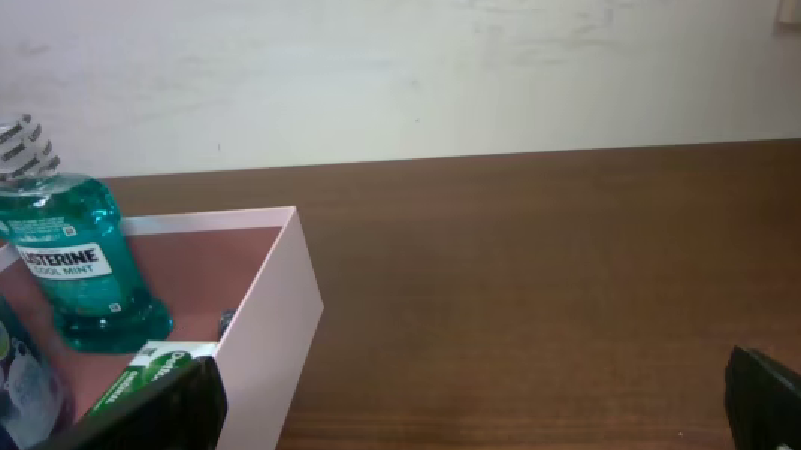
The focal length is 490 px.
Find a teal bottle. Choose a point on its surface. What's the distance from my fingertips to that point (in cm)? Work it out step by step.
Where the fingertips would meet: pixel (455, 383), depth ≈ 9.5 cm
Teal bottle: pixel (50, 208), depth ≈ 29.0 cm
Ahead = object depth − fingertip depth = 29.0 − 9.5 = 19.5 cm
Right of the fingertips ≈ -24.6 cm
Down from the fingertips ≈ -3.3 cm
Straight-line distance = √(ahead² + right² + down²) = √(19.5² + (-24.6)² + (-3.3)²) = 31.6 cm
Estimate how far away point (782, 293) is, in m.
0.363
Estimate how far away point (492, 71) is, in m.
0.584
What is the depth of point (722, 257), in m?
0.407
